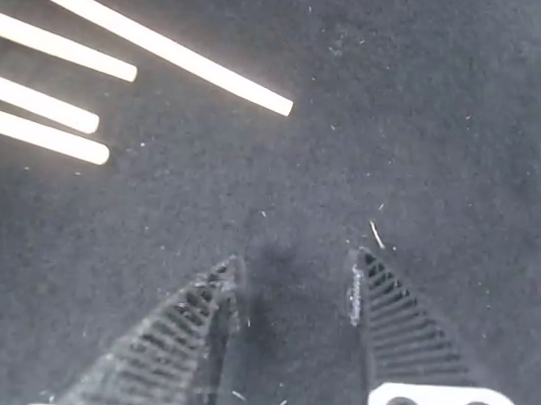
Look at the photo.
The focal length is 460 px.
| range to the spot at pixel (235,374) | 13cm |
| the spot at pixel (416,181) distance to camera | 15cm |
| distance from the spot at pixel (116,368) to the spot at pixel (416,181) | 10cm |
| distance camera to the spot at pixel (54,153) | 13cm |
| distance from camera to the spot at pixel (381,155) | 14cm |
| range to the spot at pixel (342,115) | 14cm |
| the spot at pixel (264,145) depth value | 14cm |
